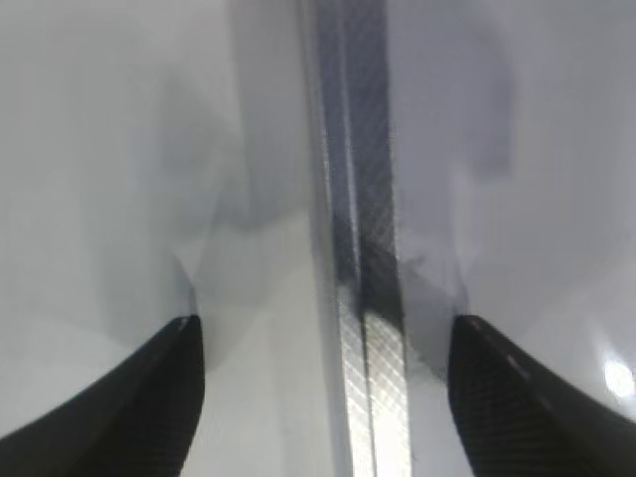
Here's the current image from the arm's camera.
Operator: Which sits further from the lens, pixel [166, 204] or pixel [554, 318]?
Robot: Pixel [554, 318].
Operator: Which is closer to the camera if you compare pixel [631, 321] and pixel [352, 172]?
Robot: Pixel [352, 172].
Operator: From where the camera stands, is pixel [488, 407] or pixel [256, 452] closer?
Robot: Pixel [488, 407].
Operator: Distance, pixel [166, 204] to pixel [256, 452]?
Robot: 71mm.
